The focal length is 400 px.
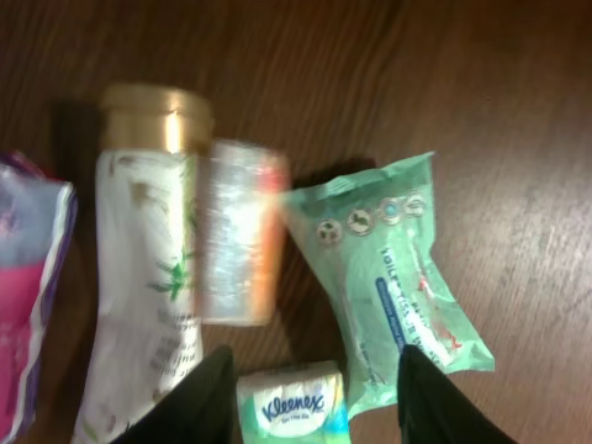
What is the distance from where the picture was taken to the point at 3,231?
0.15m

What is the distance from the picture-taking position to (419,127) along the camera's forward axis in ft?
0.75

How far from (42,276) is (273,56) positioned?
0.15 metres

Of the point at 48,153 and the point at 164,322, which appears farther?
the point at 48,153

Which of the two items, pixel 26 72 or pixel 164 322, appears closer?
pixel 164 322

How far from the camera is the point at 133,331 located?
0.18 metres

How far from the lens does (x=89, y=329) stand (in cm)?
20.8

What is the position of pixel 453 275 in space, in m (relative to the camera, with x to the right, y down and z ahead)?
(0.093, 0.032, 0.232)

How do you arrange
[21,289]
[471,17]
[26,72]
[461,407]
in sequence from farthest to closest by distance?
1. [471,17]
2. [26,72]
3. [21,289]
4. [461,407]

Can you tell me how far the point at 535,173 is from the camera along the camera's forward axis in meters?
0.24

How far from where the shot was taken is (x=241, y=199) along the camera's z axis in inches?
7.04

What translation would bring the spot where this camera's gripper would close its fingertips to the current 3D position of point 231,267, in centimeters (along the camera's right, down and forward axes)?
(-3.2, -1.4, 8.5)

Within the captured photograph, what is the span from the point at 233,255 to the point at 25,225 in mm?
81

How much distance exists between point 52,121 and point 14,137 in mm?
20

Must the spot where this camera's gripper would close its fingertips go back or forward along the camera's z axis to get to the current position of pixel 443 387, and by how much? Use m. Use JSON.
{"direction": "back", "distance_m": 0.024}

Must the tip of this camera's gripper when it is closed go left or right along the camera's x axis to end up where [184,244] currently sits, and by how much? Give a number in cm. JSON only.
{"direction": "left", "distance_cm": 5.1}

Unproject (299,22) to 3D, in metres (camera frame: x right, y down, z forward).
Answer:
(0.002, -0.110, 0.219)

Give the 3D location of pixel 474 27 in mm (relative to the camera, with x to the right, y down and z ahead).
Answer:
(106, -115, 232)

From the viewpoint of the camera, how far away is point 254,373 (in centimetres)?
21.7

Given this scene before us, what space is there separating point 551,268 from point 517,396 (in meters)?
0.08

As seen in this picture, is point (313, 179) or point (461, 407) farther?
point (313, 179)

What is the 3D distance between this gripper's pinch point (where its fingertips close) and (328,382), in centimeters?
11.0

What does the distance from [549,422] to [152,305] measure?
245 millimetres

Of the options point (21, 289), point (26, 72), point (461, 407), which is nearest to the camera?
point (461, 407)

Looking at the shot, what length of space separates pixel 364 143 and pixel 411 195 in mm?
55

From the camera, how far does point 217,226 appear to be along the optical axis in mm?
177

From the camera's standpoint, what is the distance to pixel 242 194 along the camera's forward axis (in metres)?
0.18
